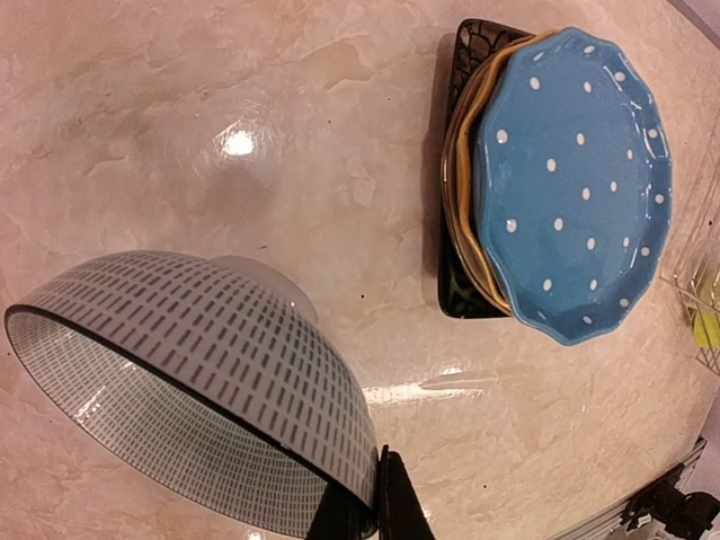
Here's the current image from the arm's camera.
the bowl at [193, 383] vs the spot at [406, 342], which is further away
spot at [406, 342]
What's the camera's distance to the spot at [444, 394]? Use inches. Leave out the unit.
11.5
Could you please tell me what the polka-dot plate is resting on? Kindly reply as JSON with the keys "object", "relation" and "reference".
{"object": "polka-dot plate", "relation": "on", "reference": "stack of other plates"}
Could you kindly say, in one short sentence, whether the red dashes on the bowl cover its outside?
The dashes covering the outside of the bowl are grey, not red.
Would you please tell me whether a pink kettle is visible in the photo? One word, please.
No
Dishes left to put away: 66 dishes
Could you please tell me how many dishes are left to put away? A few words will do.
66 dishes left
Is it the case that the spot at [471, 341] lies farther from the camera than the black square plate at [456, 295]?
yep
